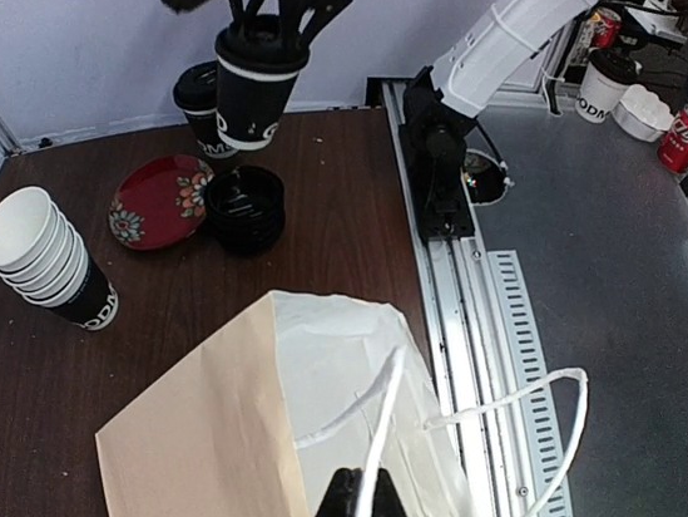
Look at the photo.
Comparing point [46, 246] with point [407, 200], the nearer to the camera is point [46, 246].
In camera coordinates, point [450, 298] has a depth of 46.4 cm.
Measured from the camera, point [443, 230] is 49.6 cm away.
